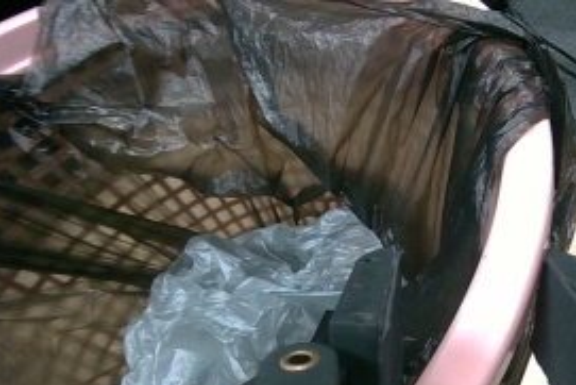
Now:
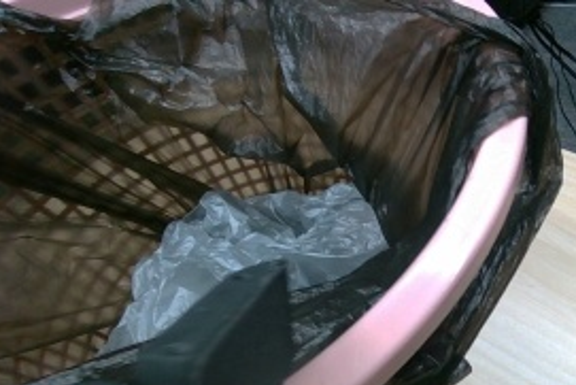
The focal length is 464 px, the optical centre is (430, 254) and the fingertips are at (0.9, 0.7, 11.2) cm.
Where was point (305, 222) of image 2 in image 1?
[301, 256]
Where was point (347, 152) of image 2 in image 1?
[340, 178]
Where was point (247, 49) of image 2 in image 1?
[213, 80]
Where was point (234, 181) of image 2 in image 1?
[218, 221]
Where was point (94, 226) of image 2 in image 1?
[73, 294]
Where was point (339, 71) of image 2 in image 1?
[320, 92]
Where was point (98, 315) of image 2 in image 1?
out of view
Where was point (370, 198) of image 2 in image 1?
[372, 224]
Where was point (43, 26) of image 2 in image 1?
out of view
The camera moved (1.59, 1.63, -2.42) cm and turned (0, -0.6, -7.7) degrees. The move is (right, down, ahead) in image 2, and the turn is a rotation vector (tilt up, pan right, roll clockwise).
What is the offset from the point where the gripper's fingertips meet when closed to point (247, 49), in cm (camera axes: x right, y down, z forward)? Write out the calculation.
In image 1: (213, 80)
Lens distortion: small
With the camera's turn undone = (213, 80) rotated by (0, 0.6, 7.7) degrees = (244, 54)
Shift in y = 54 - 49 = 5 px, too small to triangulate
Depth ≈ 23.4 cm
Right of the camera = (x - centre x) * depth / focal length = (247 - 430) * 23.4 / 464 = -9.2 cm
Down from the camera = (y - centre y) * depth / focal length = (49 - 254) * 23.4 / 464 = -10.3 cm
From the fingertips = (right, down, depth) - fingertips = (-9.2, -10.3, 23.4) - (0.9, 0.7, 11.2) = (-10.1, -11.0, 12.2) cm
Between the fingers? no
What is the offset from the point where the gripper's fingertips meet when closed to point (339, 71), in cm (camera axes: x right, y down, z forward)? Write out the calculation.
In image 1: (320, 92)
Lens distortion: small
With the camera's turn undone = (320, 92) rotated by (0, 0.6, 7.7) degrees = (348, 79)
Shift in x = 348 - 339 = 9 px, too small to triangulate
Depth ≈ 18.7 cm
Right of the camera = (x - centre x) * depth / focal length = (339 - 430) * 18.7 / 464 = -3.7 cm
Down from the camera = (y - centre y) * depth / focal length = (71 - 254) * 18.7 / 464 = -7.4 cm
From the fingertips = (right, down, depth) - fingertips = (-3.7, -7.4, 18.7) - (0.9, 0.7, 11.2) = (-4.6, -8.1, 7.5) cm
Between the fingers? no
